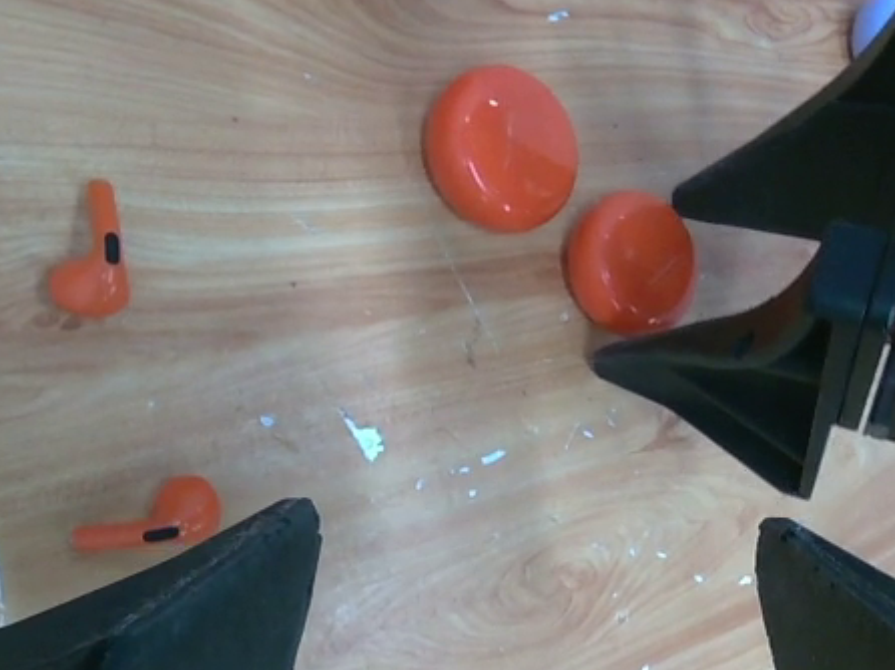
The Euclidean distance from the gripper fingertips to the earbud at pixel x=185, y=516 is 9.1 cm.
